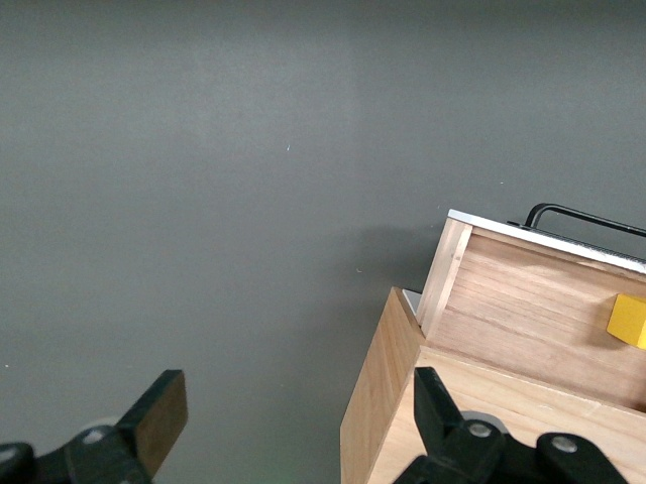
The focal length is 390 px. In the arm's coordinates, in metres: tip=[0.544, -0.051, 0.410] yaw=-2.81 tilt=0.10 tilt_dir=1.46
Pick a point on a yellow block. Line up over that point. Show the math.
Yellow block: pixel (627, 325)
Where the gripper would land: (330, 238)
Gap right in the picture ≈ 0.333 m
Gap up in the picture ≈ -0.078 m
Picture right, in the arm's axes = (cos(yaw), sin(yaw)) = (cos(-2.81), sin(-2.81)) = (-0.946, -0.326)
Picture up, in the arm's axes = (-sin(yaw), cos(yaw)) = (0.326, -0.946)
Move = gap right * picture right + gap up * picture up = 0.333 * (-0.946, -0.326) + (-0.078) * (0.326, -0.946) = (-0.340, -0.035) m
Goal = tip + move = (0.544, -0.051) + (-0.340, -0.035) = (0.204, -0.086) m
Distance to move = sqrt((-0.340)^2 + (-0.035)^2) = 0.342 m
Lined up before the move (within 0.02 m)? 0.342 >= 0.02, so no
